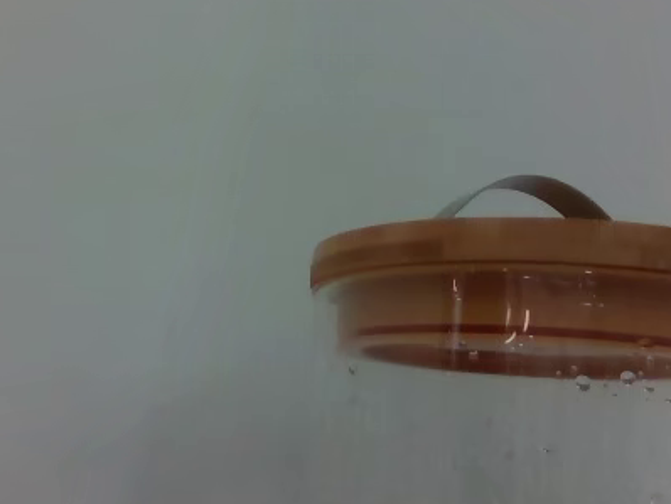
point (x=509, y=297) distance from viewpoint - 285mm.
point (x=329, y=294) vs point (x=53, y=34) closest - Point (x=329, y=294).
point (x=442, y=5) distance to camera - 439mm.
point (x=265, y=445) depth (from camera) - 389mm.
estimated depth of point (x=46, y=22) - 401mm.
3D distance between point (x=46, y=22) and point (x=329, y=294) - 172mm.
